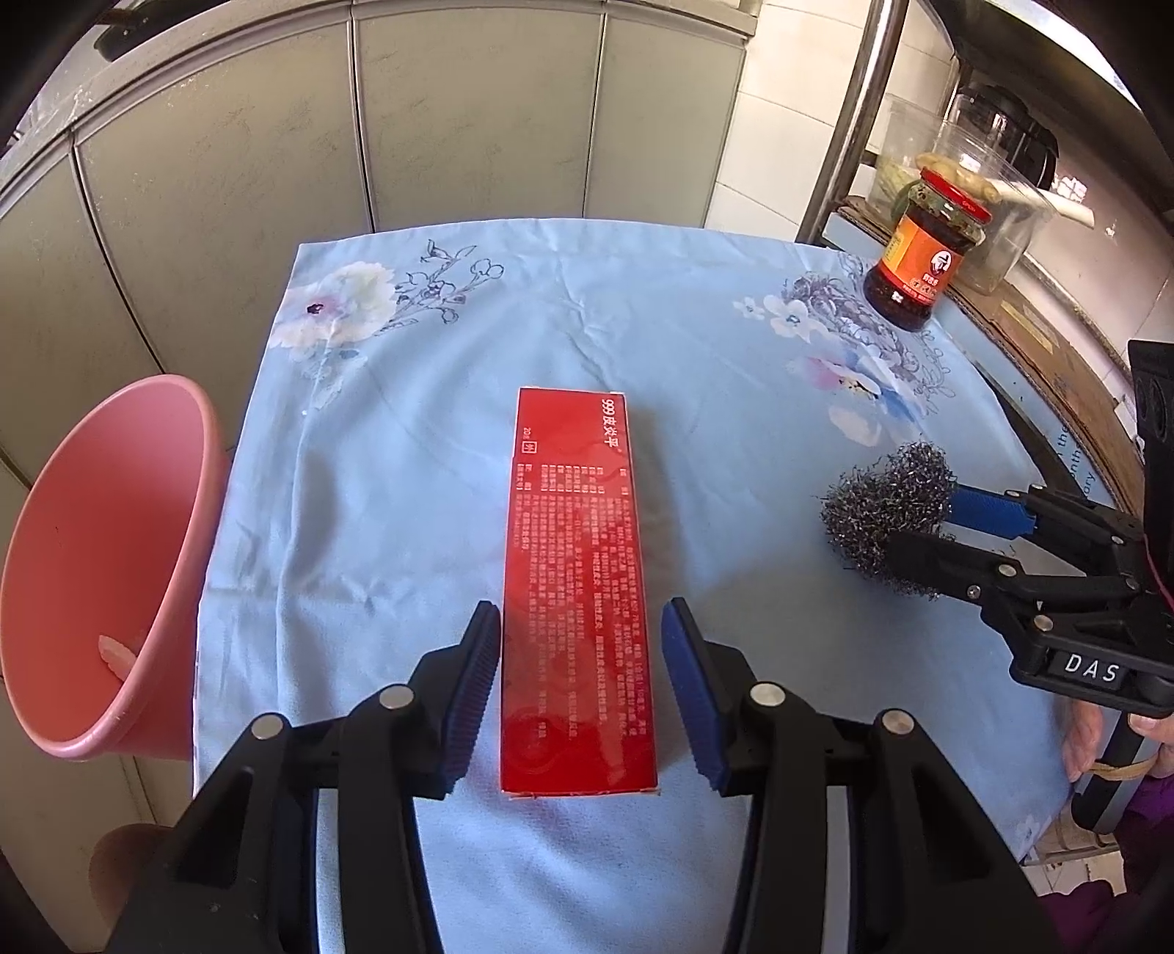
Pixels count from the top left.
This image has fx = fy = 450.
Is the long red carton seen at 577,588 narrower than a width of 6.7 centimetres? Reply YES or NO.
YES

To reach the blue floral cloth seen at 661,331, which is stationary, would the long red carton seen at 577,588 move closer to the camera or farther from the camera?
farther

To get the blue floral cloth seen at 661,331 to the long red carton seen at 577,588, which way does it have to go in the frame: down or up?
down

